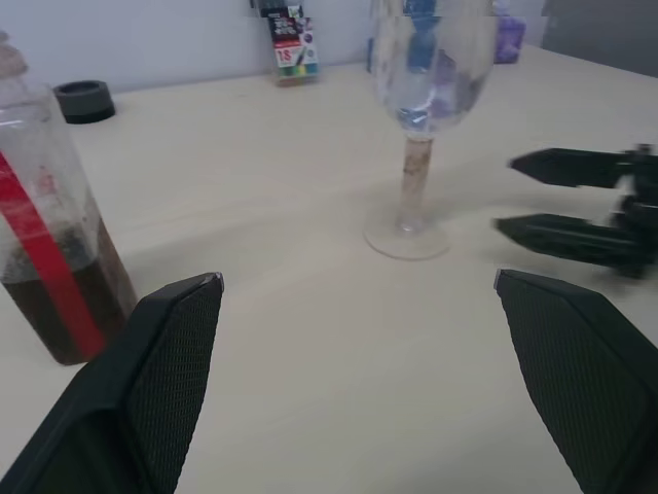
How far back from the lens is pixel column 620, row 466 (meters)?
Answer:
0.062
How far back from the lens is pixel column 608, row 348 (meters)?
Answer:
0.065
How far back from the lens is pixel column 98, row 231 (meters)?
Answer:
0.216
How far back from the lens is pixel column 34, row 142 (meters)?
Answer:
0.167
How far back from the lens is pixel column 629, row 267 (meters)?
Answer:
0.247
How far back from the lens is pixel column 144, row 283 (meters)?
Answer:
0.281
